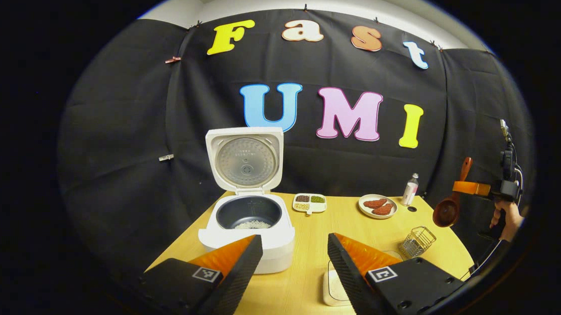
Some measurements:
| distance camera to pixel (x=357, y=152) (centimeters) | 79.5 |
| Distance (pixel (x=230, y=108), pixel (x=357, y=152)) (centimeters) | 74.1 |
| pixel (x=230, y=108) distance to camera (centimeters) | 81.5 |
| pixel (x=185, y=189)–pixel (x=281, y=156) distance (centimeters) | 82.0 |
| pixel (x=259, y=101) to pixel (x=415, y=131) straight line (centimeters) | 93.8 |
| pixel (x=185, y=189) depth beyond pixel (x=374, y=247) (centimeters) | 52.8 |
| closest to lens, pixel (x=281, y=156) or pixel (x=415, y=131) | pixel (x=281, y=156) |
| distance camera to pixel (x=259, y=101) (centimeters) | 78.6 |
